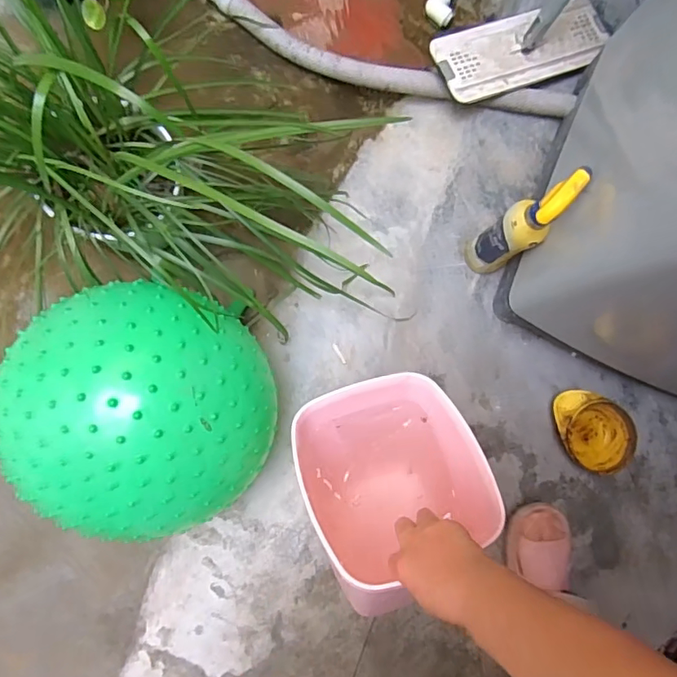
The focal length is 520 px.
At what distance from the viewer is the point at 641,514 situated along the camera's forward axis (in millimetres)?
848

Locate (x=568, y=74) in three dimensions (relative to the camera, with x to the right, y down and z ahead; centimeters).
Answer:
(40.5, -46.2, 88.7)

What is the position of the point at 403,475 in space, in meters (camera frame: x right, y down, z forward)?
(0.098, 0.205, 0.756)

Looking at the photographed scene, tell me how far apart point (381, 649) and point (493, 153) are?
83.0 centimetres

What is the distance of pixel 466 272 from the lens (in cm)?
85.4

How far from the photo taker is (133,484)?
539 millimetres

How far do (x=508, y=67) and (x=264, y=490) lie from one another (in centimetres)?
78.7

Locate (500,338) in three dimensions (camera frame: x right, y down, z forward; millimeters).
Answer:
(275, 0, 851)

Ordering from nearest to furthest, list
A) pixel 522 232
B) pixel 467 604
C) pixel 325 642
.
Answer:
pixel 467 604
pixel 522 232
pixel 325 642

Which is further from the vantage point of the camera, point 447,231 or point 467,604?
point 447,231

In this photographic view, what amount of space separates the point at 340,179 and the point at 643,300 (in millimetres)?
546

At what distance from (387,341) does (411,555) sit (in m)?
0.417

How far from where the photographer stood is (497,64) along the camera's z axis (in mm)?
835

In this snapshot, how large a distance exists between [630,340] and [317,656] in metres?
0.707

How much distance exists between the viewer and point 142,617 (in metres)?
0.802

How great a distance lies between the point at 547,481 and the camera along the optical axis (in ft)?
2.748

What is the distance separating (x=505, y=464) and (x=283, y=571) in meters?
0.392

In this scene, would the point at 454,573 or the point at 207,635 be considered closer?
the point at 454,573

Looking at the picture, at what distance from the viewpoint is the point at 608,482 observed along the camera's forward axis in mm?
847

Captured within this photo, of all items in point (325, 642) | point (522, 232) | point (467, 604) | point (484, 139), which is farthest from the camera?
point (484, 139)

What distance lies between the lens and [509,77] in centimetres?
83.4

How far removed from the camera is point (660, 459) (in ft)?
2.808

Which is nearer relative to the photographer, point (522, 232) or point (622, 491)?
point (522, 232)
